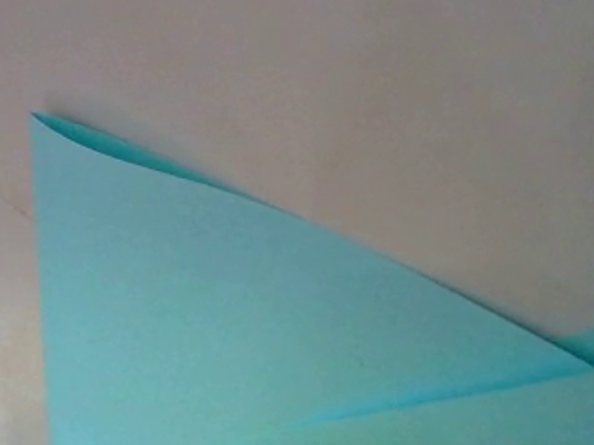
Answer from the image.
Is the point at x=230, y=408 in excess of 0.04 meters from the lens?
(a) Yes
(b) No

a

